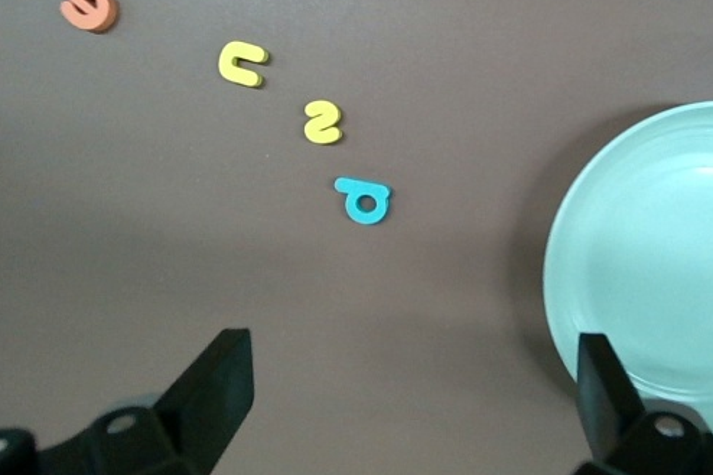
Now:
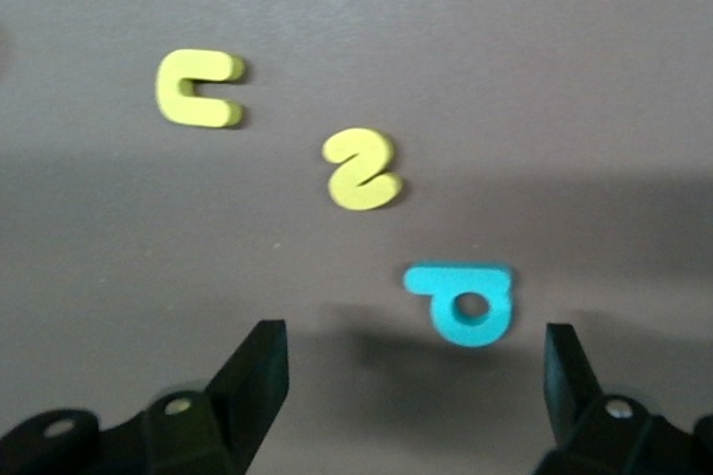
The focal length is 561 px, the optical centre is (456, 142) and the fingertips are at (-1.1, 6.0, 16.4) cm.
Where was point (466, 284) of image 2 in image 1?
[366, 190]
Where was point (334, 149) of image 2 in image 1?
[310, 109]
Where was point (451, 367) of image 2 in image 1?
[350, 233]
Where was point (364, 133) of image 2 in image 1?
[328, 104]
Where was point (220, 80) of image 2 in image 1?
[255, 61]
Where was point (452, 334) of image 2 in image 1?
[354, 215]
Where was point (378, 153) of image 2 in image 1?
[333, 115]
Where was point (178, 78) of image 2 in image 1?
[232, 56]
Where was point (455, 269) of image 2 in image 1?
[362, 182]
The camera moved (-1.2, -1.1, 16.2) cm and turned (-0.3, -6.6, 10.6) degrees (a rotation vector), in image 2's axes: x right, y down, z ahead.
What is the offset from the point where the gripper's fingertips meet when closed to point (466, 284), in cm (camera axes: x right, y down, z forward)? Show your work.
In image 1: (366, 190)
Lens distortion: small
Without the rotation = (366, 190) rotated by (0.3, 6.6, -10.6) degrees = (441, 196)
Shift in y = 196 - 284 = -88 px
Pixels from centre = 196 - 142 = 54 px
Depth = (focal length * move down - pixels from centre * move ahead) / shift = (561 * (-1.1) - 54 * 16.2) / (-88) = (-617.1 - 874.8) / (-88) = -1491.9 / (-88) = 17.0 cm
Right of the camera = (x - centre x) * depth / focal length = (466 - 456) * 17.0 / 561 = 0.3 cm
Down from the camera = (y - centre y) * depth / focal length = (284 - 142) * 17.0 / 561 = 4.3 cm
Offset = (right, down, depth) - fingertips = (0.3, 4.3, 17.0) - (-1.1, 6.0, 16.4) = (1.4, -1.7, 0.6) cm
Between the fingers? maybe
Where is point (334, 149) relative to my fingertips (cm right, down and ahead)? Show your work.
In image 1: (310, 109)
Lens distortion: small
Without the rotation = (310, 109) rotated by (0.3, 6.6, -10.6) degrees = (373, 128)
Shift in x = 373 - 334 = 39 px
Pixels from centre = 373 - 456 = -83 px
Depth = (focal length * move right - pixels from centre * move ahead) / shift = (561 * (-1.2) - (-83) * 16.2) / 39 = (-673.2 - (-1344.6)) / 39 = 671.4 / 39 = 17.2 cm
Right of the camera = (x - centre x) * depth / focal length = (334 - 456) * 17.2 / 561 = -3.7 cm
Down from the camera = (y - centre y) * depth / focal length = (149 - 142) * 17.2 / 561 = 0.2 cm
Offset = (right, down, depth) - fingertips = (-3.7, 0.2, 17.2) - (-1.1, 6.0, 16.4) = (-2.6, -5.8, 0.8) cm
Between the fingers? no
